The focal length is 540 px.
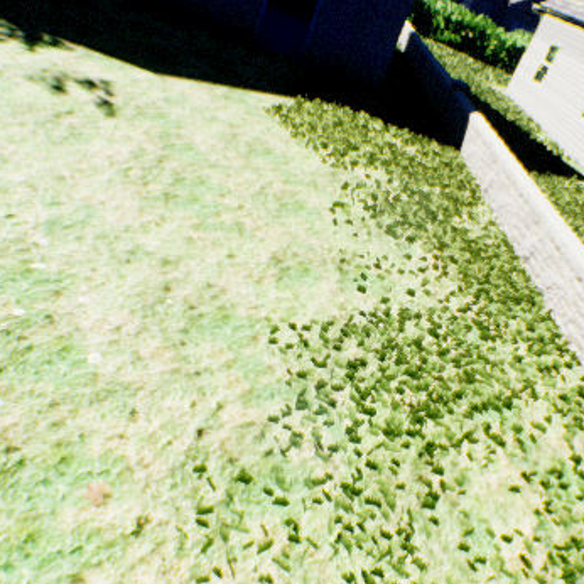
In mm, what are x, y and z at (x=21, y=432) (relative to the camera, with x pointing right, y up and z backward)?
(-1502, -804, -3254)

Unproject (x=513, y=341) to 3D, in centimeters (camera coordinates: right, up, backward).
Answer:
(250, -56, -575)

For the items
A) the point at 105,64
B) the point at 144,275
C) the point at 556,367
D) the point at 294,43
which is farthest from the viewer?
the point at 294,43

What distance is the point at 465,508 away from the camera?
3684mm

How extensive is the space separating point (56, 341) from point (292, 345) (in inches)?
67.9

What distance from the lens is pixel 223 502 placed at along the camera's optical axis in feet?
10.6

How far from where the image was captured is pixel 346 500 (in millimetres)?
3474

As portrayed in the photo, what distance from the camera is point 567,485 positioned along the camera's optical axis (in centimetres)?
410

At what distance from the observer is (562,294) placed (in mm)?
6464

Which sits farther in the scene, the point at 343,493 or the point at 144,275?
the point at 144,275

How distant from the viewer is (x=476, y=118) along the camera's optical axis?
11.3 metres

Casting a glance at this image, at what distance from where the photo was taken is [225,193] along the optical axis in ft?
21.2

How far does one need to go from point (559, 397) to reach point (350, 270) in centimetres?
255

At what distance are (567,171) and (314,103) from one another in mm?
7917

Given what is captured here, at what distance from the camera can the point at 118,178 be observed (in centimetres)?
597

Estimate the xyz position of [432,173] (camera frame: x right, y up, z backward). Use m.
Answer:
(2.63, 2.17, -9.71)

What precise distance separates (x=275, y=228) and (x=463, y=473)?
3400mm

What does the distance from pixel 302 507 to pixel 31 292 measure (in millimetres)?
2501

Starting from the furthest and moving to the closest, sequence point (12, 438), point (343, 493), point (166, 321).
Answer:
1. point (166, 321)
2. point (343, 493)
3. point (12, 438)

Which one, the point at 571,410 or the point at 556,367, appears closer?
the point at 571,410

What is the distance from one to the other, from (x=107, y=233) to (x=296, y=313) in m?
1.82

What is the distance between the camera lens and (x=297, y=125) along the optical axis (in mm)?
9206

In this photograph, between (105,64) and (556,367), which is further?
(105,64)
